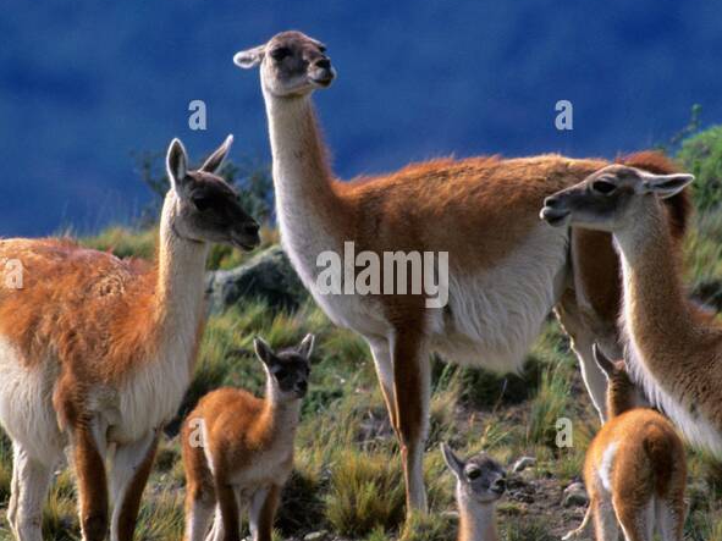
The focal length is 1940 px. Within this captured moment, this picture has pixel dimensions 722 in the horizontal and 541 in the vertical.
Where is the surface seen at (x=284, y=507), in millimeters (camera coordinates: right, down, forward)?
(-500, 1541, 12581)

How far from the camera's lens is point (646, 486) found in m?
9.51

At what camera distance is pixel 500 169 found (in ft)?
41.8

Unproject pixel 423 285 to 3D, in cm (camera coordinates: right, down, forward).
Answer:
(39, 9, 1219)

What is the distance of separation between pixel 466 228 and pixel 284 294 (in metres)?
4.43

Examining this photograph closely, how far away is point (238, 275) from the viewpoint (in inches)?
649

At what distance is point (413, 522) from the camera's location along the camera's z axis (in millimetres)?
11853

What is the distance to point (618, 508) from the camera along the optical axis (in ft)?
31.3

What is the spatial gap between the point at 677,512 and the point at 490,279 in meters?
3.01

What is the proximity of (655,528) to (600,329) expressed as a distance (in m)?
2.75

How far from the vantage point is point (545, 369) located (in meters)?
14.6

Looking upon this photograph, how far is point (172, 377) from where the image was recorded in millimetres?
10046

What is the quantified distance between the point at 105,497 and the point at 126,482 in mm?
159

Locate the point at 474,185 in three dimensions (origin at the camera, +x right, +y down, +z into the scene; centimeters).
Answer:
(74, -55, 1258)

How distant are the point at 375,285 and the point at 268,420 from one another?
6.60 feet

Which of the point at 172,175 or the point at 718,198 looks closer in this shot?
the point at 172,175

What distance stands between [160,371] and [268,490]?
101 centimetres

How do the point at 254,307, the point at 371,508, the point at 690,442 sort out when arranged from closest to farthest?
1. the point at 690,442
2. the point at 371,508
3. the point at 254,307

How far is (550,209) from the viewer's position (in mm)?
9888

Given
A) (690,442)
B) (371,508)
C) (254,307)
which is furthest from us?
(254,307)

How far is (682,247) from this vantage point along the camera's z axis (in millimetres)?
12309

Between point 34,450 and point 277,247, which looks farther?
point 277,247

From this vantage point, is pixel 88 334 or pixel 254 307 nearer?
pixel 88 334
